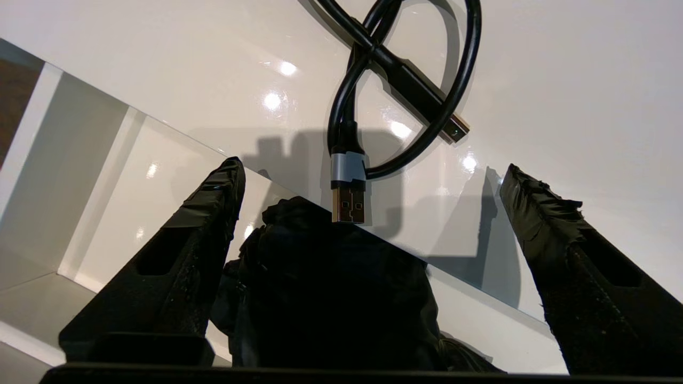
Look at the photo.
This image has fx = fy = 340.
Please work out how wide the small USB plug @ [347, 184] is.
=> 0.012 meters
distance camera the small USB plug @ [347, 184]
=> 0.118 meters
